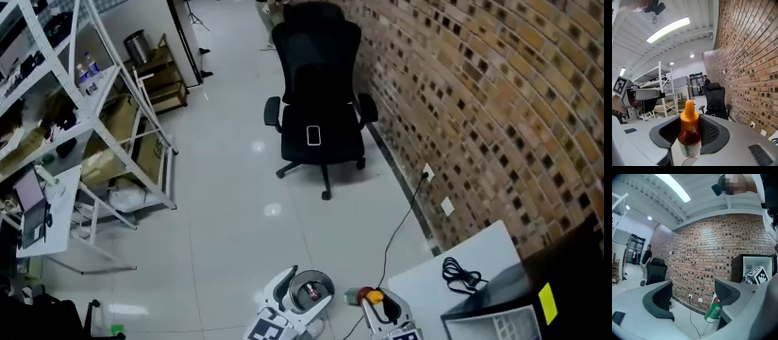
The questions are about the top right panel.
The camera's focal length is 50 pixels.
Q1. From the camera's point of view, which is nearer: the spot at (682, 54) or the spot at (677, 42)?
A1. The spot at (677, 42).

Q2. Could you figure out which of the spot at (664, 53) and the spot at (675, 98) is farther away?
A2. The spot at (664, 53).

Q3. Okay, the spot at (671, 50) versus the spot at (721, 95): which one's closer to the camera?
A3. The spot at (721, 95).

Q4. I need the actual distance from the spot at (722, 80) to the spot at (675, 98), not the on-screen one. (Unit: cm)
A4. 181 cm.

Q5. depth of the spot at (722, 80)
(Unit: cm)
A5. 187 cm.

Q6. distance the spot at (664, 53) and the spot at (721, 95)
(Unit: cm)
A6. 273 cm.

